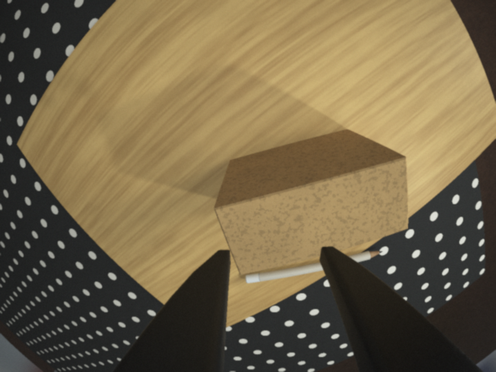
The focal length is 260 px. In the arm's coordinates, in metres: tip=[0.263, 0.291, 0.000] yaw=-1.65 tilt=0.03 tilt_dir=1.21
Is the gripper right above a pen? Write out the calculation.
Pen: pixel (302, 269)
Spot straight below the gripper: (270, 211)
Error right in the image ≈ 0.038 m
Error up in the image ≈ -0.102 m
Image right, in the arm's axes = (cos(yaw), sin(yaw)) = (cos(-1.65), sin(-1.65)) = (-0.079, -0.997)
Image up, in the arm's axes = (-sin(yaw), cos(yaw)) = (0.997, -0.079)
Move = error right * image right + error up * image up = 0.038 * (-0.079, -0.997) + (-0.102) * (0.997, -0.079) = (-0.105, -0.030) m
New position = tip + move = (0.263, 0.291) + (-0.105, -0.030) = (0.158, 0.261) m
Distance to move = sqrt((-0.105)^2 + (-0.030)^2) = 0.109 m
Lined up (within 0.02 m)? 0.109 >= 0.02, so no
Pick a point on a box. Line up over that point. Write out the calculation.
Box: pixel (311, 199)
Spot straight below the gripper: (270, 211)
Error right in the image ≈ 0.019 m
Error up in the image ≈ 0.005 m
Image right, in the arm's axes = (cos(yaw), sin(yaw)) = (cos(-1.65), sin(-1.65)) = (-0.079, -0.997)
Image up, in the arm's axes = (-sin(yaw), cos(yaw)) = (0.997, -0.079)
Move = error right * image right + error up * image up = 0.019 * (-0.079, -0.997) + 0.005 * (0.997, -0.079) = (0.003, -0.019) m
New position = tip + move = (0.263, 0.291) + (0.003, -0.019) = (0.266, 0.272) m
Distance to move = sqrt(0.003^2 + (-0.019)^2) = 0.019 m
Lined up before the move (within 0.02 m)? 0.019 < 0.02, so yes
